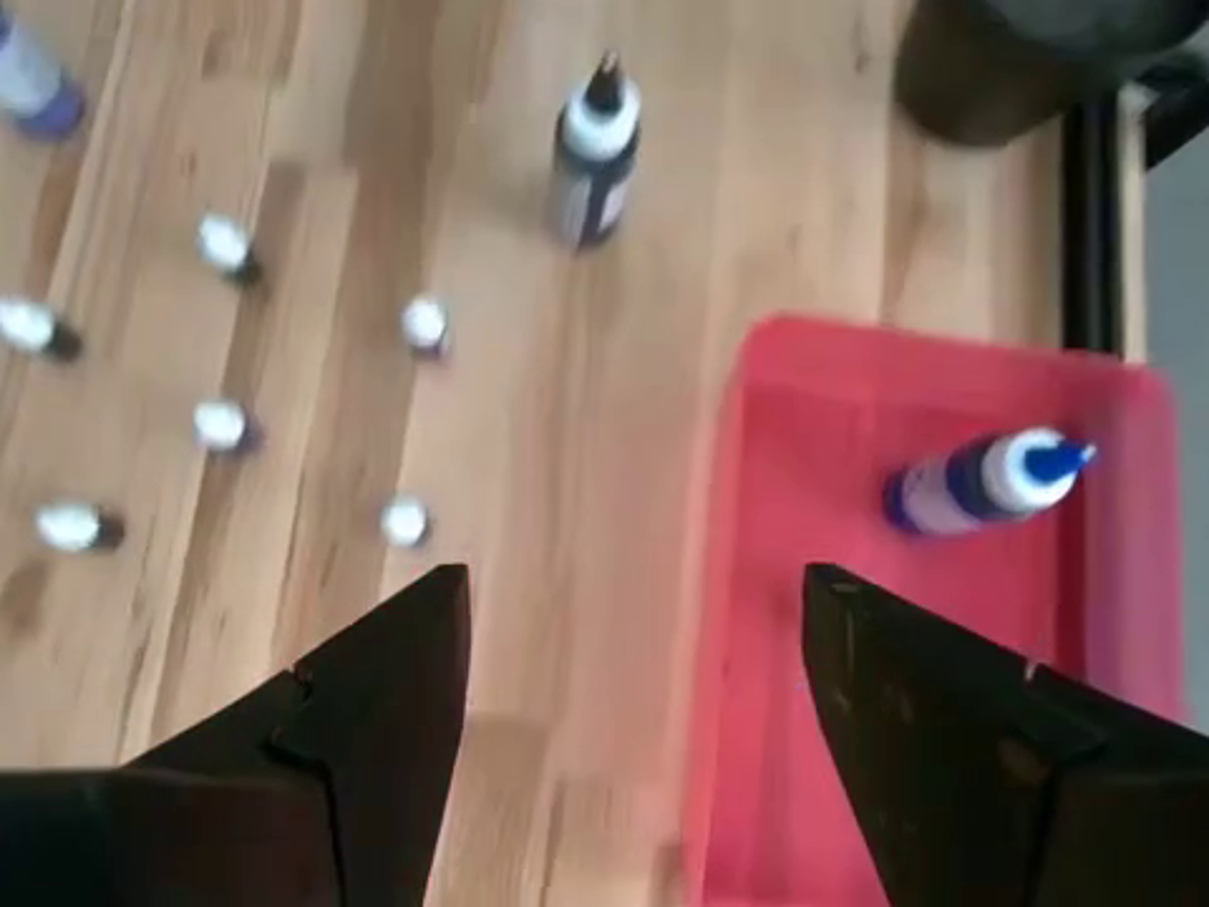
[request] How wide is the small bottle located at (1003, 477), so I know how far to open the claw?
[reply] A gripper closing on the small bottle located at (1003, 477) needs an opening of about 3.2cm.
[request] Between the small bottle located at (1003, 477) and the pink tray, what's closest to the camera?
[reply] Between the small bottle located at (1003, 477) and the pink tray, the one that comes first in depth is the small bottle.
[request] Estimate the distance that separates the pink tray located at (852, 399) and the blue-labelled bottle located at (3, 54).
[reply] Going straight from the pink tray located at (852, 399) to the blue-labelled bottle located at (3, 54) covers 40.7cm.
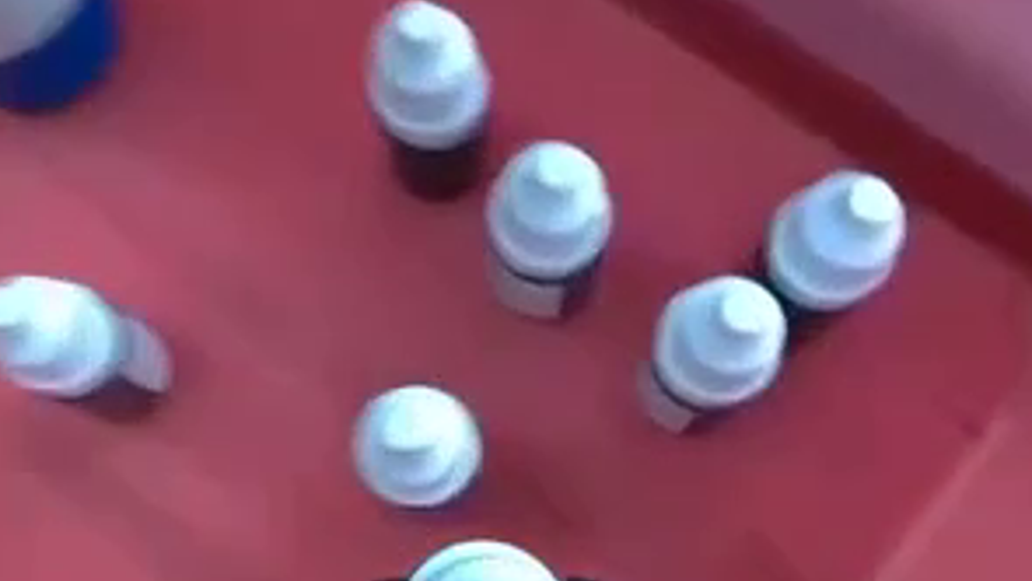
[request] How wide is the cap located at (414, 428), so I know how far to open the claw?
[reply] A gripper closing on the cap located at (414, 428) needs an opening of about 1.8cm.
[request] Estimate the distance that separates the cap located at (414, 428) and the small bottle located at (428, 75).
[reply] Going straight from the cap located at (414, 428) to the small bottle located at (428, 75) covers 5.3cm.
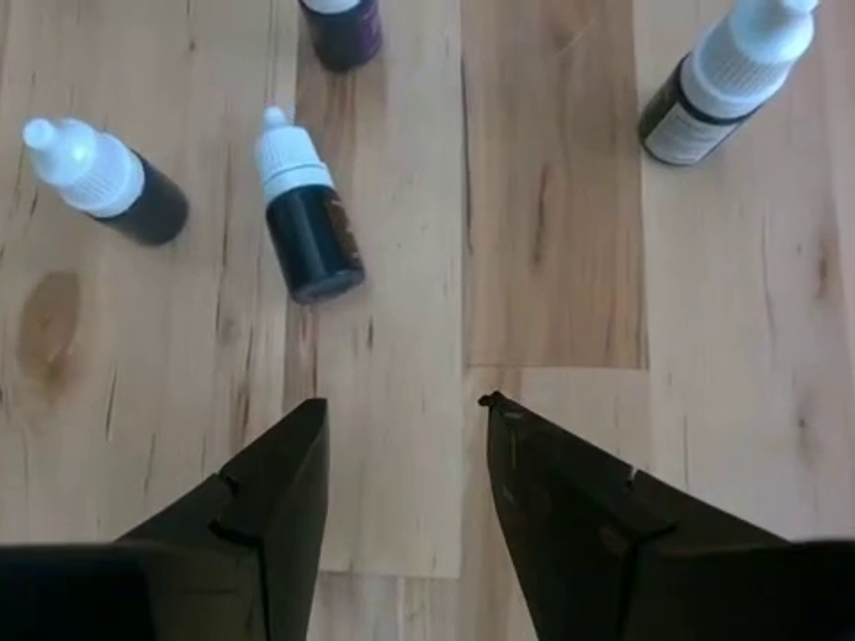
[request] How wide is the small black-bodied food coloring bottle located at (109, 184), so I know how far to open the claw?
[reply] A gripper closing on the small black-bodied food coloring bottle located at (109, 184) needs an opening of about 1.7cm.
